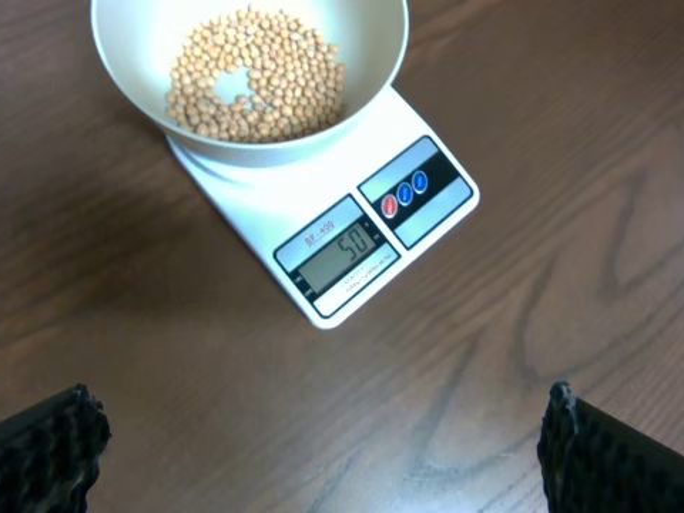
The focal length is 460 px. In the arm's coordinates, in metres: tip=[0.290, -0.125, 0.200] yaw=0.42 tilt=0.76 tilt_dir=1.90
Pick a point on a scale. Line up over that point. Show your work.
Scale: pixel (341, 214)
Spot straight below the gripper: (294, 405)
Error right in the image: about 0.027 m
Error up in the image: about 0.121 m
Image right, in the arm's axes = (cos(yaw), sin(yaw)) = (cos(0.42), sin(0.42)) = (0.913, 0.408)
Image up, in the arm's axes = (-sin(yaw), cos(yaw)) = (-0.408, 0.913)
Move = error right * image right + error up * image up = 0.027 * (0.913, 0.408) + 0.121 * (-0.408, 0.913) = (-0.025, 0.121) m
New position = tip + move = (0.290, -0.125) + (-0.025, 0.121) = (0.265, -0.004) m
Length of the move = sqrt((-0.025)^2 + 0.121^2) = 0.124 m
Already lined up (within 0.02 m)? 0.124 >= 0.02, so no
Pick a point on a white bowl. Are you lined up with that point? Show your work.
White bowl: pixel (141, 27)
Spot straight below the gripper: (294, 405)
Error right in the image: about -0.099 m
Error up in the image: about 0.211 m
Image right, in the arm's axes = (cos(yaw), sin(yaw)) = (cos(0.42), sin(0.42)) = (0.913, 0.408)
Image up, in the arm's axes = (-sin(yaw), cos(yaw)) = (-0.408, 0.913)
Move = error right * image right + error up * image up = -0.099 * (0.913, 0.408) + 0.211 * (-0.408, 0.913) = (-0.176, 0.152) m
New position = tip + move = (0.290, -0.125) + (-0.176, 0.152) = (0.114, 0.027) m
Length of the move = sqrt((-0.176)^2 + 0.152^2) = 0.233 m
Lined up (within 0.02 m)? 0.233 >= 0.02, so no
